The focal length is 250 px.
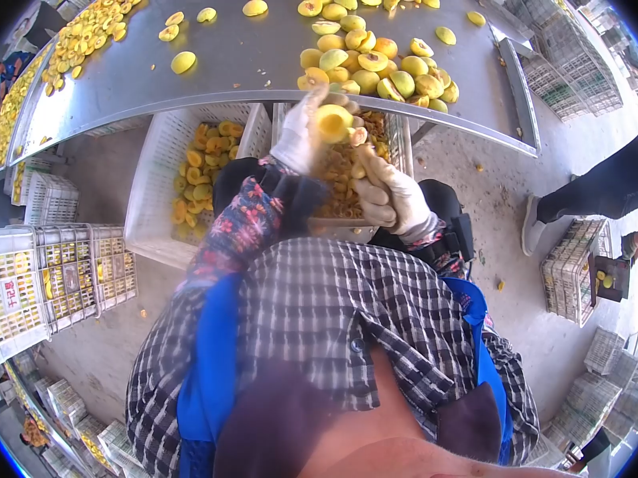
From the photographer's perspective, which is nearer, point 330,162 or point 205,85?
point 205,85

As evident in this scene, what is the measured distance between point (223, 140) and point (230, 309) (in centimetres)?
78.3

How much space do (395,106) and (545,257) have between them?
1.106m

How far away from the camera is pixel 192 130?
0.816 m

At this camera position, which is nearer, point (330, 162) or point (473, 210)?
point (330, 162)

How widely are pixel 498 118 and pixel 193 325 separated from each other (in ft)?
2.347

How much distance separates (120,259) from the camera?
31.63 inches

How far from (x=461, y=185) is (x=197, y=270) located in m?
0.933

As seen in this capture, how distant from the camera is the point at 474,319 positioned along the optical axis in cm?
21.7

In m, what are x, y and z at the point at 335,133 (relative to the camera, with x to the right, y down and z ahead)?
(0.024, -0.153, 0.331)

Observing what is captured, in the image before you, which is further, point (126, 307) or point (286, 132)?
point (126, 307)

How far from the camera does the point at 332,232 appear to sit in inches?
32.75

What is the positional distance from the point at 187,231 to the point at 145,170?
1.010 feet

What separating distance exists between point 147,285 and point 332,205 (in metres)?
0.959

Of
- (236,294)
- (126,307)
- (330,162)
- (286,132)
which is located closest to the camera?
(236,294)

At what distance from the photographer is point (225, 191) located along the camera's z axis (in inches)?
17.47

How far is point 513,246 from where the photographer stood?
83.5 cm

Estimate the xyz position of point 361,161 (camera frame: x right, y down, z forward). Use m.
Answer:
(0.055, -0.103, 0.310)

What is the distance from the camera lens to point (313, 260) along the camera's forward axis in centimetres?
26.1

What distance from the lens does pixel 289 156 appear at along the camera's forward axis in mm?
308

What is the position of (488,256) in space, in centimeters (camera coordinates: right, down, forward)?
(69.8, 6.9, 83.5)

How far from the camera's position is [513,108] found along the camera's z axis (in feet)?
1.412

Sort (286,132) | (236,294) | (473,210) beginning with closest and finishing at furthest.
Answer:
(236,294) → (286,132) → (473,210)
